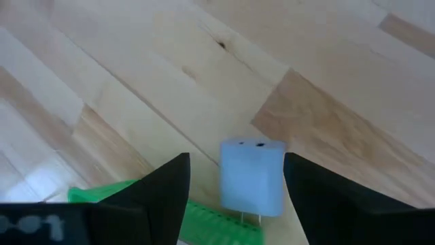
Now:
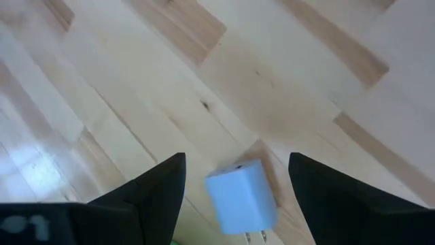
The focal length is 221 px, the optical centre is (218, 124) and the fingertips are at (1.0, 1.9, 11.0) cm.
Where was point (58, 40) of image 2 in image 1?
[47, 14]
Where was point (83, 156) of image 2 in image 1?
[87, 138]
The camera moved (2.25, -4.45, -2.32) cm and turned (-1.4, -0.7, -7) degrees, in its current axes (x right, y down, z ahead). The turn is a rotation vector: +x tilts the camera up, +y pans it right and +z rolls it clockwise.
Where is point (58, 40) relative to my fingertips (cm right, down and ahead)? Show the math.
Same point in image 1: (47, 14)
Lens distortion: small
Corrected for the turn = (47, 14) rotated by (1.4, 0.7, 7) degrees = (64, -12)
Disparity in y = -12 - 40 = -52 px
Pixels from centre = -12 - 124 = -136 px
Depth = (focal length * move down - pixels from centre * move ahead) / disparity = (221 * (-4.45) - (-136) * (-2.32)) / (-52) = (-983.45 - 315.52) / (-52) = -1298.97 / (-52) = 25.0 cm
Right of the camera ≈ -18.4 cm
Down from the camera ≈ -9.7 cm
From the fingertips = (right, down, depth) - fingertips = (-18.4, -9.7, 25.0) - (1.0, 1.9, 11.0) = (-19.4, -11.6, 14.0) cm
Would the fingertips close on that exact spot? no
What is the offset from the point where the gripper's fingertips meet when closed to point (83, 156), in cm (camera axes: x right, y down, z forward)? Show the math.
Same point in image 1: (87, 138)
Lens distortion: small
Corrected for the turn = (87, 138) rotated by (1.4, 0.7, 7) degrees = (90, 117)
Disparity in y = 117 - 156 = -39 px
Pixels from centre = 117 - 124 = -7 px
Depth = (focal length * move down - pixels from centre * move ahead) / disparity = (221 * (-4.45) - (-7) * (-2.32)) / (-39) = (-983.45 - 16.24) / (-39) = -999.69 / (-39) = 25.6 cm
Right of the camera ≈ -15.9 cm
Down from the camera ≈ 3.7 cm
From the fingertips = (right, down, depth) - fingertips = (-15.9, 3.7, 25.6) - (1.0, 1.9, 11.0) = (-16.9, 1.8, 14.6) cm
Would the fingertips close on that exact spot? no
